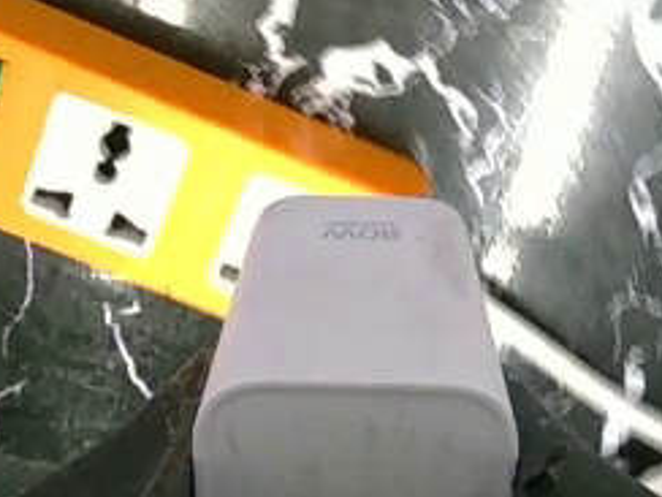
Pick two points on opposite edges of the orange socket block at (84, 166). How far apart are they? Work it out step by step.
Actual size ≈ 5.4 cm
Edges: (51, 245), (136, 45)
Size in pixels = √((136 − 51)² + (245 − 45)²) = 217 px
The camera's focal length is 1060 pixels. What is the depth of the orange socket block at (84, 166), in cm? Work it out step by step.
Distance from the camera = focal length × actual size / size in pixels = 1060 × 5.4 / 217 = 26.4 cm
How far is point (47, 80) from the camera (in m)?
0.248
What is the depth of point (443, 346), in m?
0.107
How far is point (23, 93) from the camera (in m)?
0.250
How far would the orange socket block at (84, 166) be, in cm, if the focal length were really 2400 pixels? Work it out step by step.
Distance from the camera = focal length × actual size / size in pixels = 2400 × 5.4 / 217 = 59.7 cm
